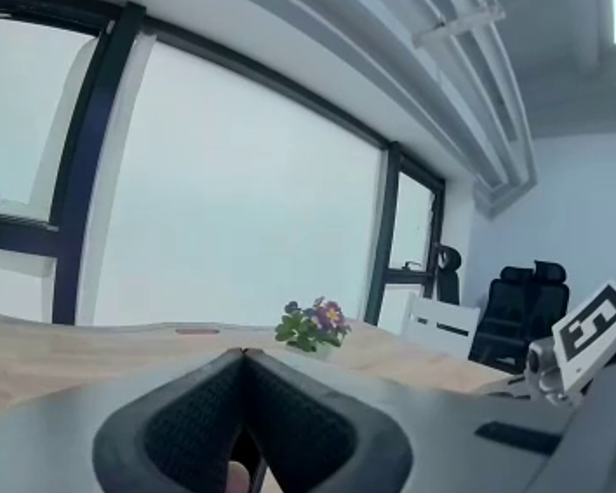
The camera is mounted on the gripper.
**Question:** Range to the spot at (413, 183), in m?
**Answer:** 1.991 metres.

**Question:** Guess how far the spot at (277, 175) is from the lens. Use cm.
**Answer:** 117.4 centimetres.

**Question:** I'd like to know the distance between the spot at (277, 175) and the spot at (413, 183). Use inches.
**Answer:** 49.5 inches.

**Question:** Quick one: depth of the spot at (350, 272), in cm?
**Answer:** 162.0 centimetres.

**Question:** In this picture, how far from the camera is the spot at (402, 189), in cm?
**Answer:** 188.8 centimetres.

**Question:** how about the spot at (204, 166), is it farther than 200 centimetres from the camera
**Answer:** Nope.

